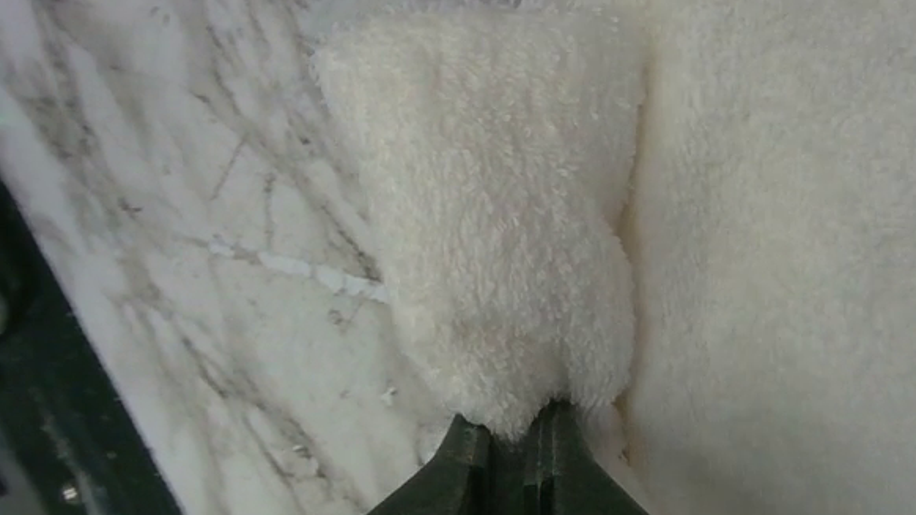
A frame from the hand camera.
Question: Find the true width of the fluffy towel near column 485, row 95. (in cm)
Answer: 5.3

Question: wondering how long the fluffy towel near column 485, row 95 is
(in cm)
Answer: 8.2

